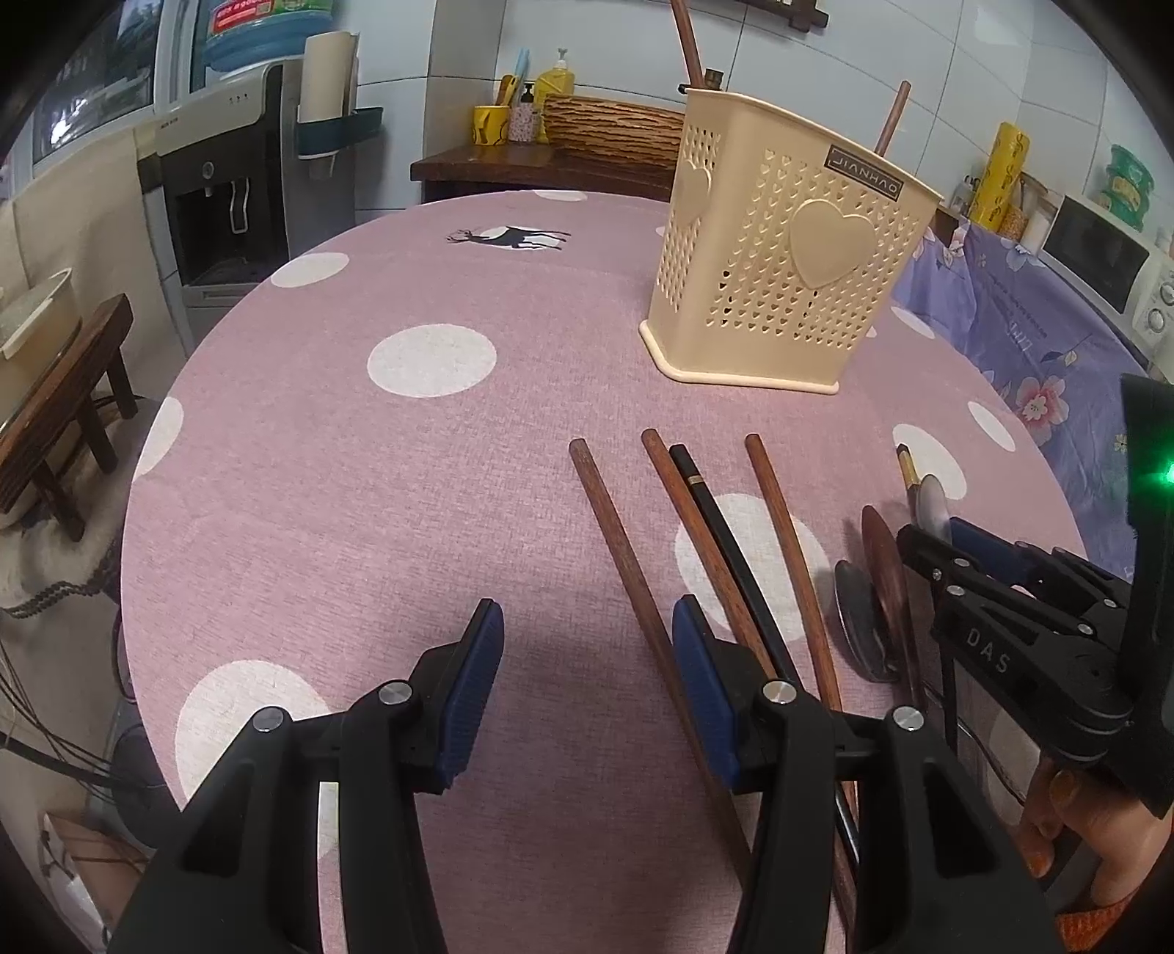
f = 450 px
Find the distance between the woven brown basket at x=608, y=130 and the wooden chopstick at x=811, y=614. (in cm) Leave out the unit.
80.6

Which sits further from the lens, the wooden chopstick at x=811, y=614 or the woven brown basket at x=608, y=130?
woven brown basket

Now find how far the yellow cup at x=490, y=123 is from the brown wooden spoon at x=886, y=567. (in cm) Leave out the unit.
111.9

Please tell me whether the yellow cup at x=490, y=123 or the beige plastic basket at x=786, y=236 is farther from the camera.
yellow cup

